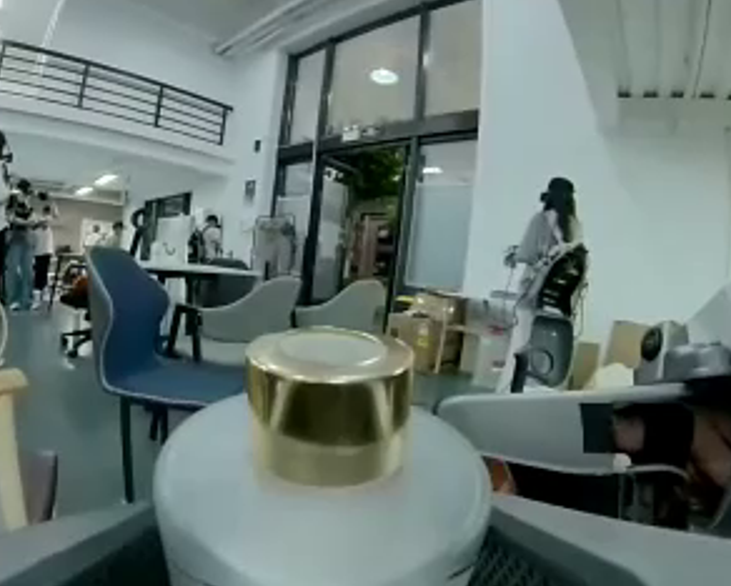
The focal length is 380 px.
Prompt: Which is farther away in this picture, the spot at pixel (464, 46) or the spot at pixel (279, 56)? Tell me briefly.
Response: the spot at pixel (279, 56)

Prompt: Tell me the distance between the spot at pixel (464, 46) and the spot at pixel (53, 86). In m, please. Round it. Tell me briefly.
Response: It comes to 5.5 meters.

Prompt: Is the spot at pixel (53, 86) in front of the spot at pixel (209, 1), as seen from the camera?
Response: yes

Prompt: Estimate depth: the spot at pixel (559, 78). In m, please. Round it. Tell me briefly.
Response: Somewhere near 3.3 meters.

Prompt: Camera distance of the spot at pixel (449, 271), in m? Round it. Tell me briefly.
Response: Approximately 4.3 meters.

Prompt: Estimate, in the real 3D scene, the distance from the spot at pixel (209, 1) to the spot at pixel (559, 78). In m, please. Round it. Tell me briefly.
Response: Approximately 5.3 meters.

